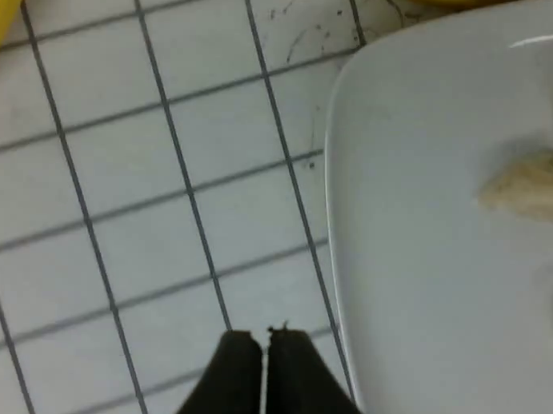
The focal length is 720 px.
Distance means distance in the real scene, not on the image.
Euclidean the spot at pixel (420, 392)–the spot at pixel (374, 259):
6.8 centimeters
Euclidean the spot at pixel (97, 113)–the spot at pixel (231, 74):
6.2 centimeters
the spot at pixel (121, 57) z-depth:
31.5 centimeters
the spot at pixel (470, 107) distance to camera:
33.7 centimeters
depth of the spot at pixel (336, 30):
33.2 centimeters
